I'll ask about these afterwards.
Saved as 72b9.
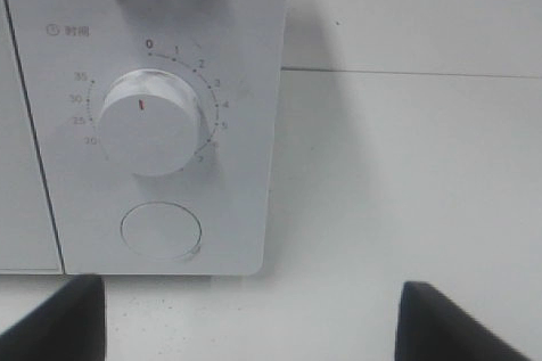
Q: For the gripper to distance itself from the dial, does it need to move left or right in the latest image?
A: right
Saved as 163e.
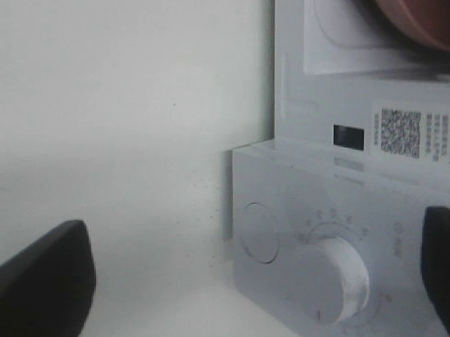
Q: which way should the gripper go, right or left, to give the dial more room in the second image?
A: left
